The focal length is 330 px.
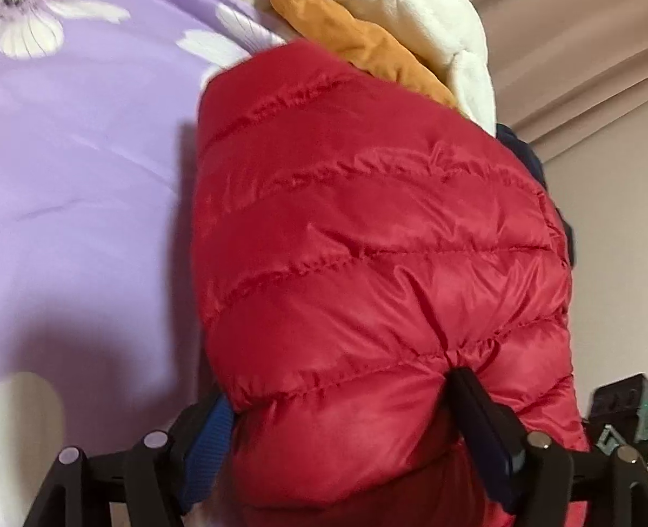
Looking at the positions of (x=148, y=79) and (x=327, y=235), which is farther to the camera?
(x=148, y=79)

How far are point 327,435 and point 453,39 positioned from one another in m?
0.479

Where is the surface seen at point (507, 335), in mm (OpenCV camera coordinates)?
(66, 25, 104)

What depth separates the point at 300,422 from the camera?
84 mm

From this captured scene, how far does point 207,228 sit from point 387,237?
66 millimetres

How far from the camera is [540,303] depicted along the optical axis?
4.29 inches

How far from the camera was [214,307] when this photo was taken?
107mm

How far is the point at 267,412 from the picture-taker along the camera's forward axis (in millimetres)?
88

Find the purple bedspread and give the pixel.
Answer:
(52, 177)

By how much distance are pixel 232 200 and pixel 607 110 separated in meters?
1.718

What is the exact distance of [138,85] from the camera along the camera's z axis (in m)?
0.193

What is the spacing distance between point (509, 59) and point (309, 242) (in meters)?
1.334

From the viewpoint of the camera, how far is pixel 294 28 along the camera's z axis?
300 mm

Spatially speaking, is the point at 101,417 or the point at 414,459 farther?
the point at 101,417

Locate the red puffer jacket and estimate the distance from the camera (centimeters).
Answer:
(376, 258), 9.7 centimeters

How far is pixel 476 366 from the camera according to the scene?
99mm

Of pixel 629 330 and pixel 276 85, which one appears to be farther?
pixel 629 330

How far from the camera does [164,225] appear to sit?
0.172 m

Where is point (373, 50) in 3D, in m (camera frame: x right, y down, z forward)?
(0.052, -0.248, 0.324)
